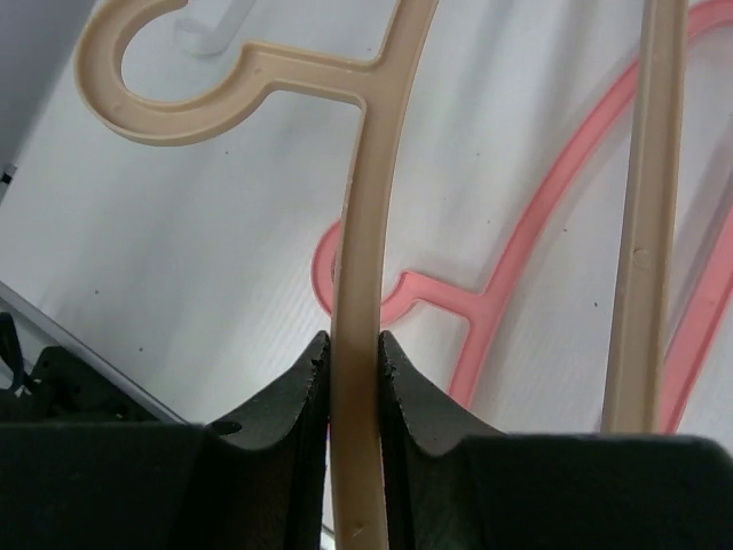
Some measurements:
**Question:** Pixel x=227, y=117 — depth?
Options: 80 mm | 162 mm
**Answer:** 162 mm

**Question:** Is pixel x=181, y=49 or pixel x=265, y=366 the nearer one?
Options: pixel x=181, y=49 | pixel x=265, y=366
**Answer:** pixel x=265, y=366

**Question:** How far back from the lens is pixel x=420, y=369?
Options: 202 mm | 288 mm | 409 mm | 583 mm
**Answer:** 288 mm

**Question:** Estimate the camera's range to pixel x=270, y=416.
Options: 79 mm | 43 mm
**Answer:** 79 mm

